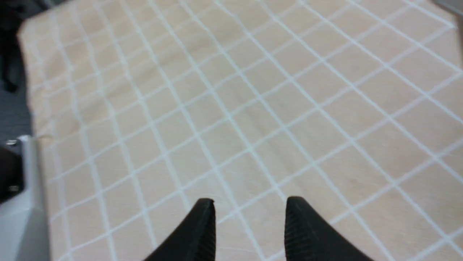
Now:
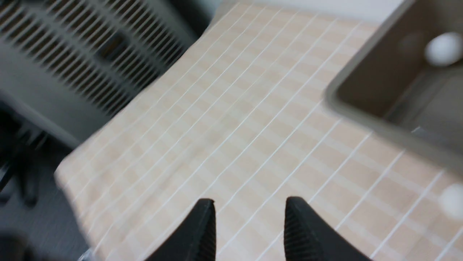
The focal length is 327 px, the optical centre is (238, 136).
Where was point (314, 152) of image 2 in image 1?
[382, 74]
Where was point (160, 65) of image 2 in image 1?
out of view
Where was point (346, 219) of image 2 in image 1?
[409, 173]
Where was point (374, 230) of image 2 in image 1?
[451, 199]
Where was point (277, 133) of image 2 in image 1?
[331, 40]
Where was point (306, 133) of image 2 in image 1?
[376, 48]
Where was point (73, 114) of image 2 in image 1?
out of view
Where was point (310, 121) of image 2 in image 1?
[386, 34]
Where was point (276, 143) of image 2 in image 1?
[327, 51]
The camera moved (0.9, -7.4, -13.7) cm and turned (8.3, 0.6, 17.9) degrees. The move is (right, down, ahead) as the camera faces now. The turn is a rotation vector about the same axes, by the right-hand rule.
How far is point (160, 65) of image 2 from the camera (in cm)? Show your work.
Same point in image 1: out of view, so can't triangulate
Depth ≈ 108.7 cm
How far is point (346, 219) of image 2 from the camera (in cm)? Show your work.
Same point in image 1: (409, 173)
Lens distortion: small
With the camera's turn undone = (409, 173) rotated by (-8.3, -0.6, -17.9) degrees = (418, 166)
Disparity in x = 418 − 346 = 72 px
Pixels from centre = 418 − 238 = 180 px
Depth = (focal length × move right − pixels from centre × move ahead) ÷ disparity = (327 × 0.9 − 180 × (-13.7)) ÷ 72 = (294.3 − (-2466)) ÷ 72 = 2760.3 ÷ 72 = 38.3 cm
